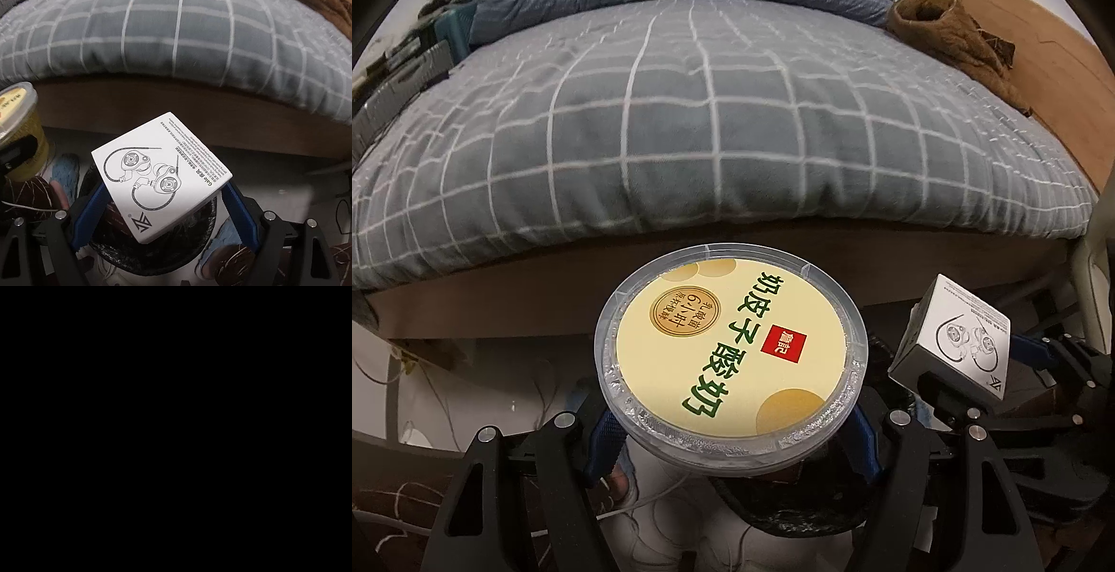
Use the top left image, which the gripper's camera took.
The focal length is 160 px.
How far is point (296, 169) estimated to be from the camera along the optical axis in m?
0.604

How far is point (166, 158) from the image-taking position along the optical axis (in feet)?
0.343

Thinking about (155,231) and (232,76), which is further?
(232,76)

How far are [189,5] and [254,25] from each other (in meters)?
0.067

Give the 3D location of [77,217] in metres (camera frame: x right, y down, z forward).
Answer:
(-0.047, 0.037, 0.064)

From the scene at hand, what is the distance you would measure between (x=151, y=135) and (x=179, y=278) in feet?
1.902

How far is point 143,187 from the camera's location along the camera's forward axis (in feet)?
0.305

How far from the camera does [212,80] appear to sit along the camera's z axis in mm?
154

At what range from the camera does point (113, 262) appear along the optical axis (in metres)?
0.239

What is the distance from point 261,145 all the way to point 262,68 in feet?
0.747

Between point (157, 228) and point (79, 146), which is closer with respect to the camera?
point (157, 228)

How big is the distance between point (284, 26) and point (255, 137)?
0.214 metres

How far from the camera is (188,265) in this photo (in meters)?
0.455

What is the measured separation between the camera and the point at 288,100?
16.1 centimetres

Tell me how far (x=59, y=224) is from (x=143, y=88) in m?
0.181

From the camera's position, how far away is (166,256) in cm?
27.6

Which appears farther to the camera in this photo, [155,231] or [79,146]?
[79,146]

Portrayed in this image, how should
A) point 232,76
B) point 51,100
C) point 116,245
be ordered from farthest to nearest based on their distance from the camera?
point 116,245, point 51,100, point 232,76

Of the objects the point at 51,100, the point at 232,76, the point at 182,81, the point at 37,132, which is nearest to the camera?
the point at 37,132

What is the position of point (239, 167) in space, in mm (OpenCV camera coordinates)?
(245, 94, 598)

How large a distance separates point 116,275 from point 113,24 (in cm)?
67.3

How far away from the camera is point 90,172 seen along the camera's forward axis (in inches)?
12.08

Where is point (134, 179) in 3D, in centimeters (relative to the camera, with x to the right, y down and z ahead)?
(-2.5, 2.2, 9.6)
